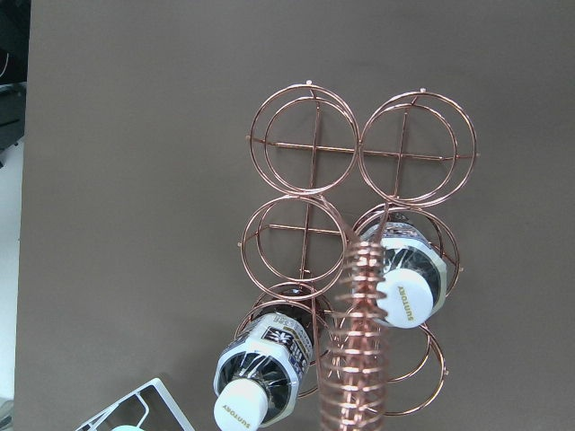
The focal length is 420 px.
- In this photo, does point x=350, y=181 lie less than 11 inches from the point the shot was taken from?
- No
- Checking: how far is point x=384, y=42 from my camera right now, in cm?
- 41.1 centimeters
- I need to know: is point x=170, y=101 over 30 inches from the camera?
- No
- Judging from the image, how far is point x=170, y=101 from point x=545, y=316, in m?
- 0.446 meters
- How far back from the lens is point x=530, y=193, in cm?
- 40.8 centimeters
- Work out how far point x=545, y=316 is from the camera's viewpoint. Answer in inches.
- 16.5 inches
